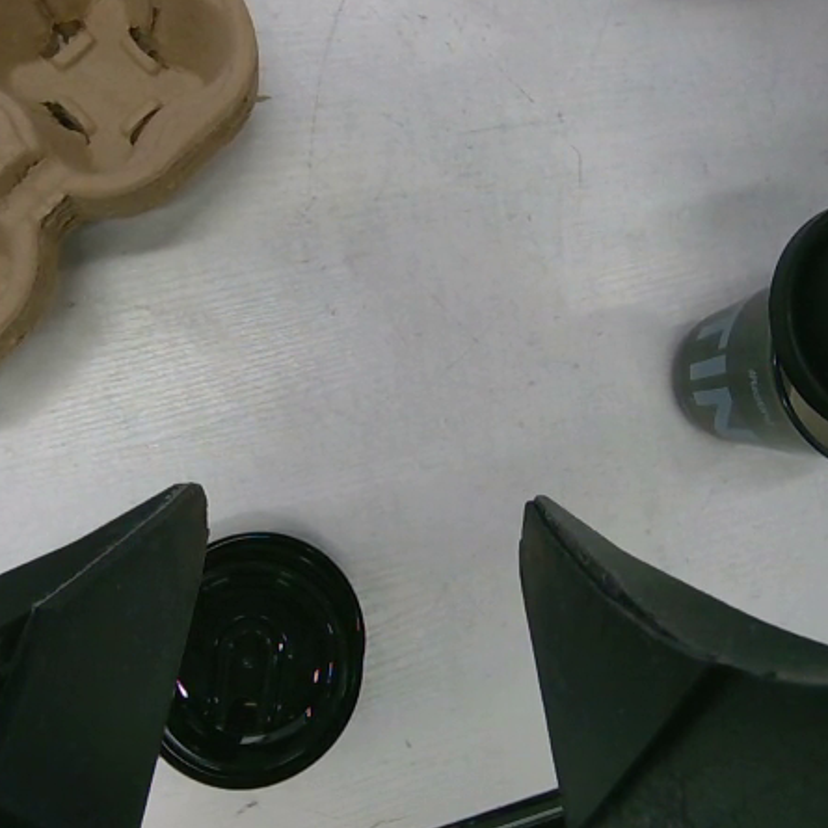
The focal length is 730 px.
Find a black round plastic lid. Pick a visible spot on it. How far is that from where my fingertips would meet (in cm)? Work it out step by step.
Where the fingertips would meet: pixel (360, 507), depth ≈ 14.9 cm
Black round plastic lid: pixel (270, 676), depth ≈ 29.3 cm
Ahead = object depth - fingertip depth = 29.3 - 14.9 = 14.4 cm
Right of the fingertips ≈ -4.1 cm
Down from the fingertips ≈ 8.4 cm
Distance = √(ahead² + right² + down²) = √(14.4² + (-4.1)² + 8.4²) = 17.2 cm
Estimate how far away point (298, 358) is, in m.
0.331
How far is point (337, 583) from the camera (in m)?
0.305
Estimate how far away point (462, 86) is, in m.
0.348
